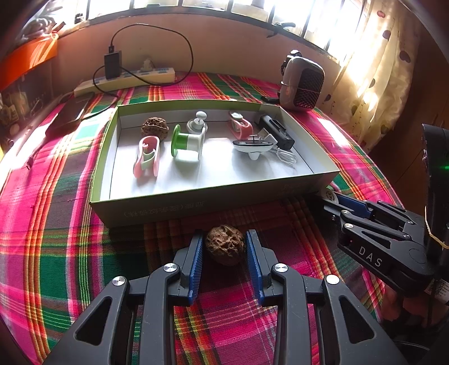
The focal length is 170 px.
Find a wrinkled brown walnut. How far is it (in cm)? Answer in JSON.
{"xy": [224, 247], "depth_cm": 10.7}
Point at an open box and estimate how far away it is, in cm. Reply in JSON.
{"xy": [213, 201], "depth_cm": 12.8}
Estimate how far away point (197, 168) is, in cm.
17.3
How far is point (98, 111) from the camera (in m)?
0.220
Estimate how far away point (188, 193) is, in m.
0.112
